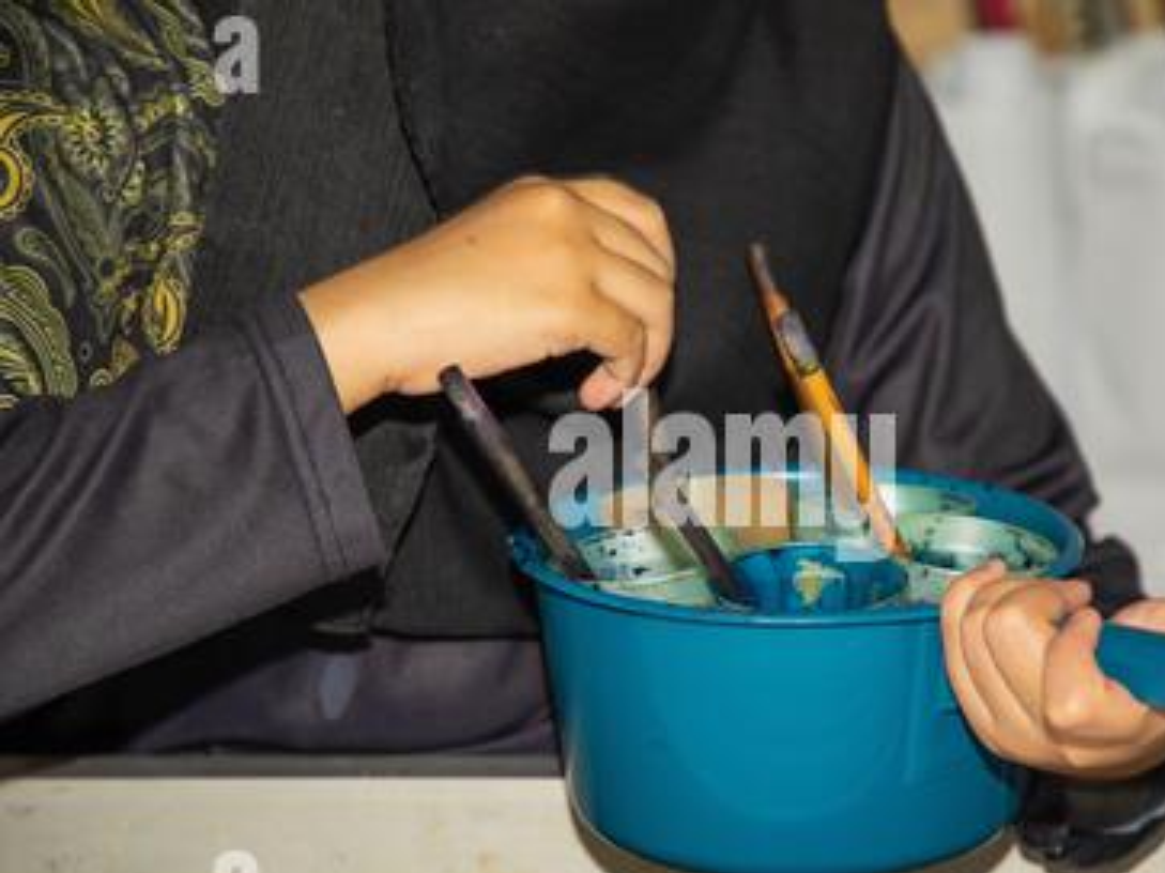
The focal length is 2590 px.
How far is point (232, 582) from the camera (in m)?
0.85
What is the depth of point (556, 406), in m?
1.01
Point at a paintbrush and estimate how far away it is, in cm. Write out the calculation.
Position in the image: (823, 402)
Opposite edges: (749, 248), (897, 556)
Size in pixels = sqrt((897 - 749)**2 + (556 - 248)**2) = 342 px
Actual size ~ 11.8 cm
Depth = focal length * actual size / size in pixels = 2590 * 11.8 / 342 = 89.4 cm
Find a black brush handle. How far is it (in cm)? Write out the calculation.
Position in the image: (511, 473)
Opposite edges: (444, 370), (582, 579)
Size in pixels = sqrt((582 - 444)**2 + (579 - 370)**2) = 250 px
Actual size ~ 8.0 cm
Depth = focal length * actual size / size in pixels = 2590 * 8.0 / 250 = 82.9 cm
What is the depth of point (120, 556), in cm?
83.4
